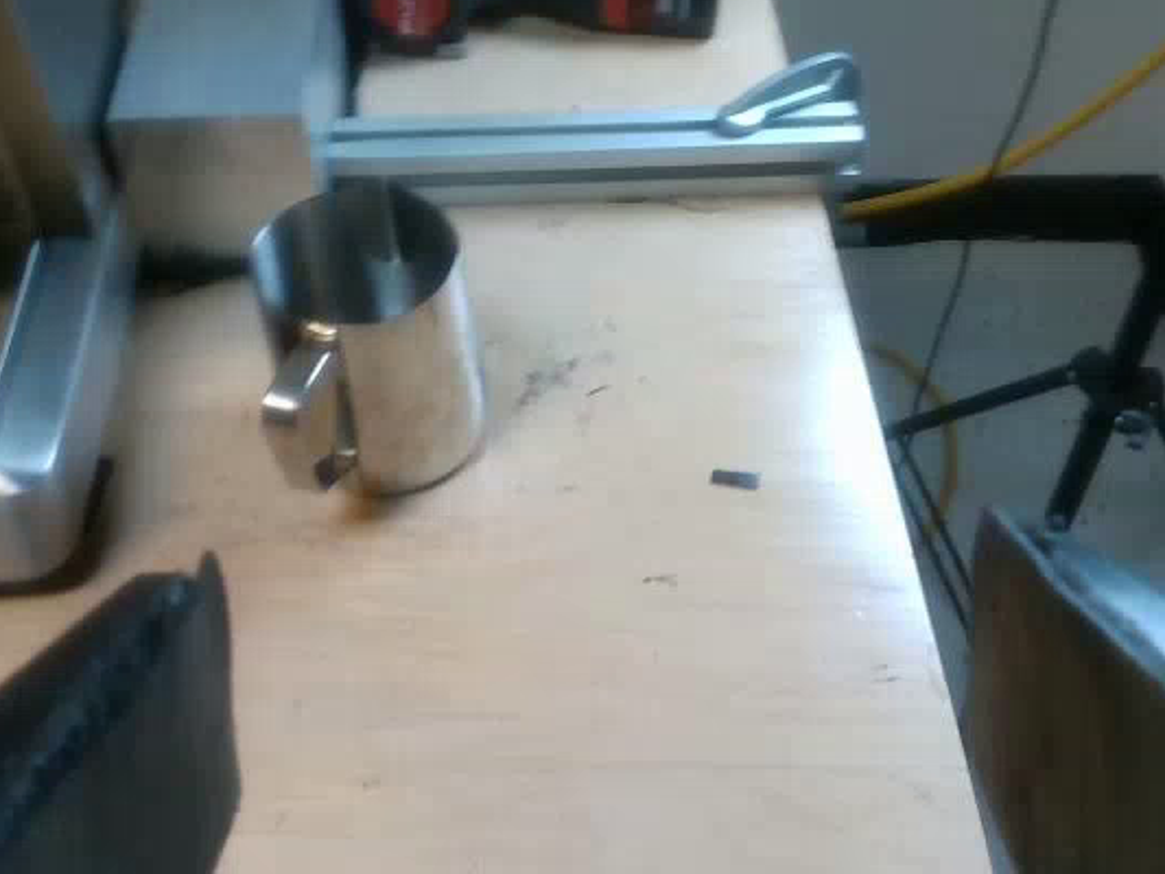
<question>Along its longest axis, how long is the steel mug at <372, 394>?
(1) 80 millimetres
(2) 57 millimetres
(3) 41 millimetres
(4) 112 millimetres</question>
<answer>4</answer>
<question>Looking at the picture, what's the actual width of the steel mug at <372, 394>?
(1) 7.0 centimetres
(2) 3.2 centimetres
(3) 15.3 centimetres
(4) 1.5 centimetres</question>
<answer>1</answer>
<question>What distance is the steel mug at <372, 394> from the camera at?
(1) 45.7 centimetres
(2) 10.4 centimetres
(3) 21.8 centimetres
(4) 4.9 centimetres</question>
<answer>1</answer>
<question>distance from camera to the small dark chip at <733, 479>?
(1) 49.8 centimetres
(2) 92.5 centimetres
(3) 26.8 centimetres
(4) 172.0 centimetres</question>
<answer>1</answer>
